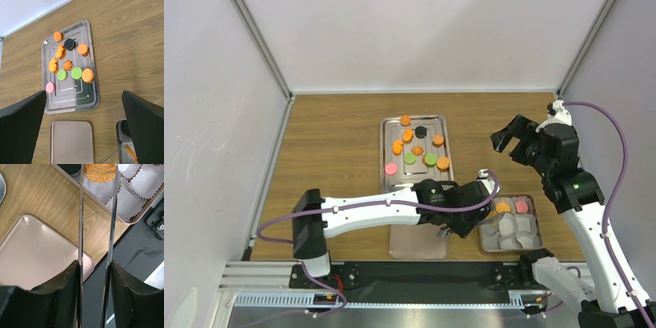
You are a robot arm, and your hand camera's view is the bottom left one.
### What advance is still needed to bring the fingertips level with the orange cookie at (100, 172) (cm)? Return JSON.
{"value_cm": 12.7}

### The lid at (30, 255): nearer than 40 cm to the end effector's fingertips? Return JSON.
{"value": true}

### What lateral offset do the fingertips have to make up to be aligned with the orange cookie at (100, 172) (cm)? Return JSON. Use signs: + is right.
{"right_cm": 0.9}

